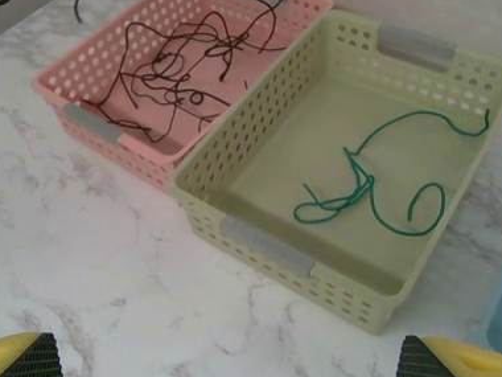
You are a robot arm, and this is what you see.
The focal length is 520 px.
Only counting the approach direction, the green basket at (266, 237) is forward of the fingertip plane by 26.3 cm.
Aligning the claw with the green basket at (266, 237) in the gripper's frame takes 2.8 cm to the right and 15.3 cm down.
